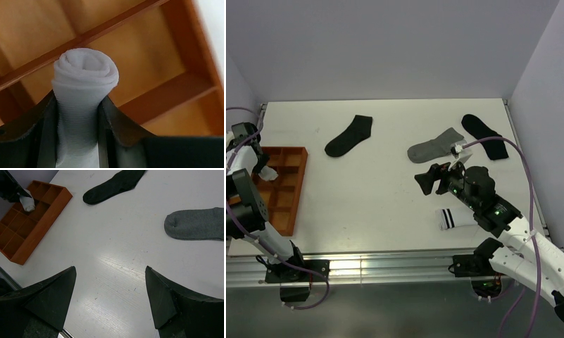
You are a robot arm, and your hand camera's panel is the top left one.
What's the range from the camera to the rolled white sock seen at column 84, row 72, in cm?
11.8
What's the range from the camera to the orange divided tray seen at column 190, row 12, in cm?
16.0
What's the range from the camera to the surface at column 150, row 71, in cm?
22.1
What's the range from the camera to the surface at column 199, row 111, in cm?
24.3
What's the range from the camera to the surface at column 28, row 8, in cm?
18.0
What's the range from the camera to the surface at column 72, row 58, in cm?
12.7
